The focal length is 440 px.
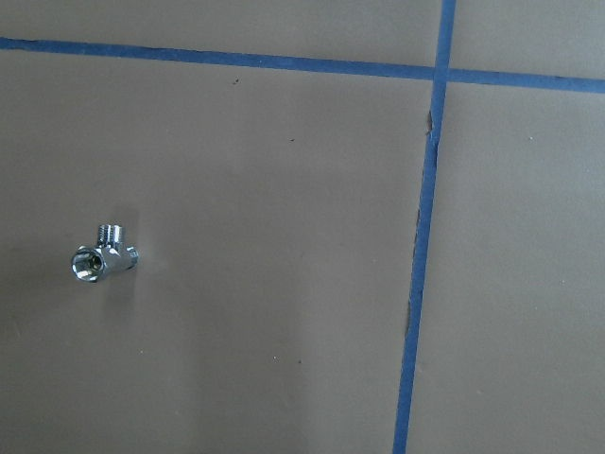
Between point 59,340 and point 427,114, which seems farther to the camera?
point 59,340

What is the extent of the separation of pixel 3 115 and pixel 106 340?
0.21 m

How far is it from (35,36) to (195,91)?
14.3cm

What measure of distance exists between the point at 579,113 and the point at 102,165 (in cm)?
38.3

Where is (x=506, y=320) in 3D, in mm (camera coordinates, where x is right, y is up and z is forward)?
(162, -75, 346)

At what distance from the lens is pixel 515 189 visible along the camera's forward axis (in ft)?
1.12

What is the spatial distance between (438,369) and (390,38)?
26.6 cm

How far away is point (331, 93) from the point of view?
0.35 m

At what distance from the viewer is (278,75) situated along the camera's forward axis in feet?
1.15

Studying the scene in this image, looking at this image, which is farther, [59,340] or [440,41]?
[59,340]

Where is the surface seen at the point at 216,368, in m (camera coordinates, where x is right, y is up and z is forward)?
(-0.071, -0.118, 0.361)

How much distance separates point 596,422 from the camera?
1.131ft

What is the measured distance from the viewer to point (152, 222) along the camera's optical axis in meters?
0.36

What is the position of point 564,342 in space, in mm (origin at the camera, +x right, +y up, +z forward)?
(207, -93, 344)

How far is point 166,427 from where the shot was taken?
14.38 inches

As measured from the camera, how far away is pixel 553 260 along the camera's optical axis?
1.123 feet

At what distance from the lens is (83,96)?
1.177ft

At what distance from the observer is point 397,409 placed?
0.35 meters

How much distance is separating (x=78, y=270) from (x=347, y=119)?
229 mm

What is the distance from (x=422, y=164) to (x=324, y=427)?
0.23m

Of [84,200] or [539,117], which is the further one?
[84,200]
